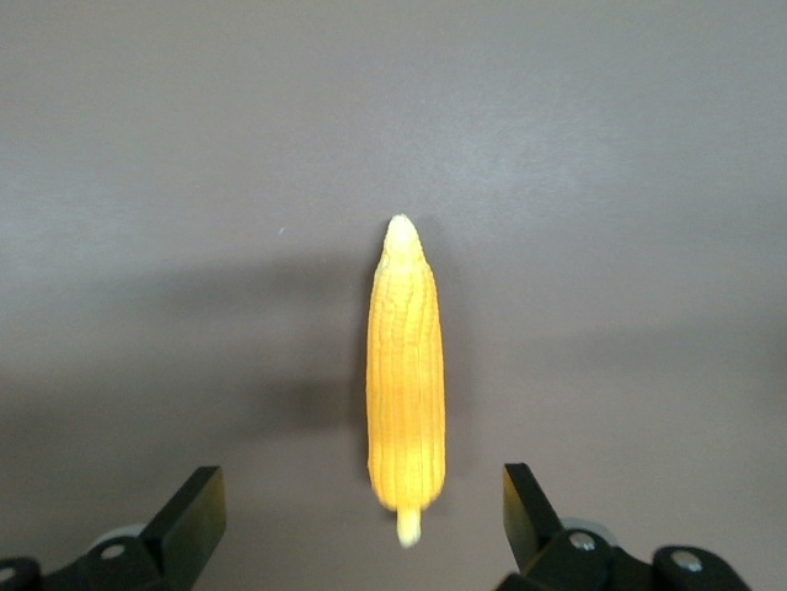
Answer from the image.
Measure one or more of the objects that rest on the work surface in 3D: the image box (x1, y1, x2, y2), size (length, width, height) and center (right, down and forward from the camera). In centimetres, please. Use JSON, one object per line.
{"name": "yellow corn cob", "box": [366, 214, 445, 547], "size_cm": [19.9, 4.5, 4.5], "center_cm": [0.8, 5.5, 29.2]}

